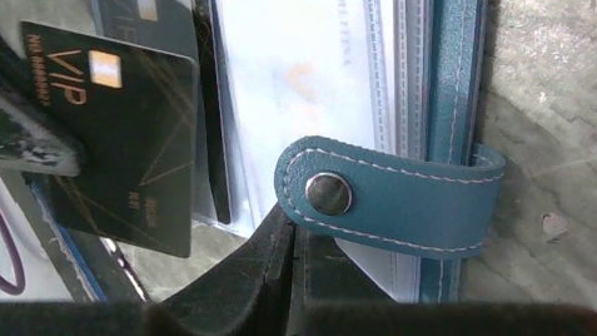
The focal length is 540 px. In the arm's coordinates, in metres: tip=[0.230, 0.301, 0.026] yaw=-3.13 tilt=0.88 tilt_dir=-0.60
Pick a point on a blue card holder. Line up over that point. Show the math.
Blue card holder: pixel (417, 213)
Where the gripper would land: (334, 192)
Gap right in the picture ≈ 0.045 m
Gap up in the picture ≈ 0.022 m (as if seen from straight overhead; perspective puts the point's pixel below the landing spot)
Picture right, in the arm's axes = (cos(yaw), sin(yaw)) = (cos(-3.13), sin(-3.13)) = (-1.000, -0.012)
Picture up, in the arm's axes = (-sin(yaw), cos(yaw)) = (0.012, -1.000)
Move = gap right * picture right + gap up * picture up = 0.045 * (-1.000, -0.012) + 0.022 * (0.012, -1.000) = (-0.045, -0.023) m
New position = tip + move = (0.230, 0.301) + (-0.045, -0.023) = (0.185, 0.278) m
Distance to move = sqrt((-0.045)^2 + (-0.023)^2) = 0.051 m
Lined up before moving (within 0.02 m)? 0.051 >= 0.02, so no
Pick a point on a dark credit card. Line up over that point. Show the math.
Dark credit card: pixel (115, 88)
Where the gripper would land: (334, 192)
Gap right in the picture ≈ -0.059 m
Gap up in the picture ≈ 0.027 m
Picture right, in the arm's axes = (cos(yaw), sin(yaw)) = (cos(-3.13), sin(-3.13)) = (-1.000, -0.012)
Picture up, in the arm's axes = (-sin(yaw), cos(yaw)) = (0.012, -1.000)
Move = gap right * picture right + gap up * picture up = -0.059 * (-1.000, -0.012) + 0.027 * (0.012, -1.000) = (0.059, -0.026) m
New position = tip + move = (0.230, 0.301) + (0.059, -0.026) = (0.289, 0.275) m
Distance to move = sqrt(0.059^2 + (-0.026)^2) = 0.064 m
Lined up before moving (within 0.02 m)? 0.064 >= 0.02, so no
